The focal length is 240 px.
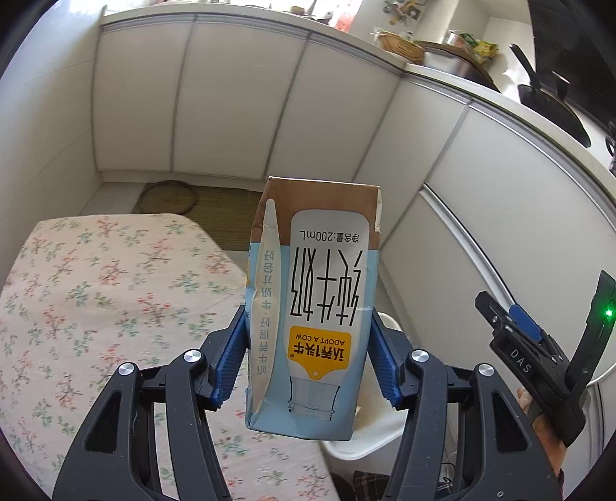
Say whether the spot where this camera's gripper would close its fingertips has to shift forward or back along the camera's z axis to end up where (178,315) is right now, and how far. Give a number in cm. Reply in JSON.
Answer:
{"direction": "forward", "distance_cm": 17.9}

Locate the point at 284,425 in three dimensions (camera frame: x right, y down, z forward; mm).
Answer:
(-10, 76, 84)

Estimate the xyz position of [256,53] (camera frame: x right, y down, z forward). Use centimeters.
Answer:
(-17.1, -66.8, 58.0)

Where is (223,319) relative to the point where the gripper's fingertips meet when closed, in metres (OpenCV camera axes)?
(-0.127, 0.066, 0.204)

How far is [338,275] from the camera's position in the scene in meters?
0.09

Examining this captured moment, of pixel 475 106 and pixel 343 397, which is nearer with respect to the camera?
pixel 343 397

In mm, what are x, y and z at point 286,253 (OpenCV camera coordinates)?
(-9, 0, 97)

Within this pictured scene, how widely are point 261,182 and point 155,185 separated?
1.607ft

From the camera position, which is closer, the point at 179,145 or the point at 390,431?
the point at 390,431

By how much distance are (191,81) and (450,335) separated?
3.708 feet

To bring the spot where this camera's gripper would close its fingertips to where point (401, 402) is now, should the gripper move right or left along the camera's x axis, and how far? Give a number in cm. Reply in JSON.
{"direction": "right", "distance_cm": 2.9}

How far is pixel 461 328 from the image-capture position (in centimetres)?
49.5

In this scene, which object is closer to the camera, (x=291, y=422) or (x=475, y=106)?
(x=291, y=422)

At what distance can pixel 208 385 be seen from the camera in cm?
6.2

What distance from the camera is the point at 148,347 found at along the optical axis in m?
0.26

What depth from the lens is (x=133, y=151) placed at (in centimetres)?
71.1

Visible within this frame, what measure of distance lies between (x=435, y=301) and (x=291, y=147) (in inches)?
30.10

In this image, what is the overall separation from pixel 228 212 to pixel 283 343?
34.78 inches

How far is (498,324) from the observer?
0.14 meters

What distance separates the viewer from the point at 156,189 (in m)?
0.85

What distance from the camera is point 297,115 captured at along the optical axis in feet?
2.60

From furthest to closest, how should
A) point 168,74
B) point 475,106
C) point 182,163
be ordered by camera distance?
point 182,163 > point 168,74 > point 475,106

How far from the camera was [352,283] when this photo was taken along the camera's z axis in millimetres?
93

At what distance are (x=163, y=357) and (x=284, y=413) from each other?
0.869ft

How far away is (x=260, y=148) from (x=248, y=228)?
0.32 m

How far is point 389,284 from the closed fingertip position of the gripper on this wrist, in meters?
0.76

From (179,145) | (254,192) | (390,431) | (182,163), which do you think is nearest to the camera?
(390,431)
